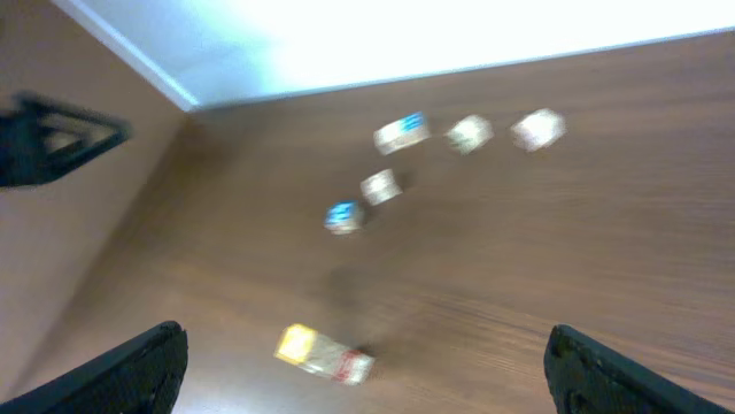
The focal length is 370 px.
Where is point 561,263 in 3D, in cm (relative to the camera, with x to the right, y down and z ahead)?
(20.9, 6.2, 39.4)

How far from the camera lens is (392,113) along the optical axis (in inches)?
25.58

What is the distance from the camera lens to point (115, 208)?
2.999 feet

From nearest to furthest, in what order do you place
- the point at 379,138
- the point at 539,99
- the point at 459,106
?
the point at 539,99
the point at 459,106
the point at 379,138

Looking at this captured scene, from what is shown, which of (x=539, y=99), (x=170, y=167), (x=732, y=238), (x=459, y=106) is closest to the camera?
(x=732, y=238)

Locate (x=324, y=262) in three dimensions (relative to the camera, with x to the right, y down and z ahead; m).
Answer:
(-0.058, 0.083, 0.545)

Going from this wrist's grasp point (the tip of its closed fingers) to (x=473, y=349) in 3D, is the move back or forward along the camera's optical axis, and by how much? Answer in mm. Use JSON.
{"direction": "forward", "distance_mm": 296}

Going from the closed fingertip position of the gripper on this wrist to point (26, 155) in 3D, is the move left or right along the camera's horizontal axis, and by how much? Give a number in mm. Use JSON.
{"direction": "left", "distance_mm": 256}

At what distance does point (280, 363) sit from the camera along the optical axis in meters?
0.490

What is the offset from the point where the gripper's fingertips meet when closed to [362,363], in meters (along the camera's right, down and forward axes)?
(-0.002, 0.145, 0.329)

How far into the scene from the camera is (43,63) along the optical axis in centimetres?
80.9

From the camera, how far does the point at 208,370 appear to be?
21.29 inches

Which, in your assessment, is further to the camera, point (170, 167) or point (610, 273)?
point (170, 167)

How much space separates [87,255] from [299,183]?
23.47 inches

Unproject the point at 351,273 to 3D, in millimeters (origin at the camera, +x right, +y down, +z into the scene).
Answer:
(-17, 92, 513)

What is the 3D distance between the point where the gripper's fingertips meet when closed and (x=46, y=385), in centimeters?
6.3

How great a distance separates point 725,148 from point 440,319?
1.119ft

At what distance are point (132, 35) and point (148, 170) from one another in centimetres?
33.0

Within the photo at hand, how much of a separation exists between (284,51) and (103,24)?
1.600 feet

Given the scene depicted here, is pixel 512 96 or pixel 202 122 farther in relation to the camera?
pixel 202 122

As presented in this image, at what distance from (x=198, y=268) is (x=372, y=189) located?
0.370 m

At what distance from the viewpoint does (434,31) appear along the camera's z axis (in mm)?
587

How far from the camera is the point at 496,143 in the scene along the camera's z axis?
513 millimetres

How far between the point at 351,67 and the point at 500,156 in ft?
1.204

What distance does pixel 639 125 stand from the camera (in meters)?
0.432

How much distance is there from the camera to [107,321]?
28.44 inches

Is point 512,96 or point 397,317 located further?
point 512,96
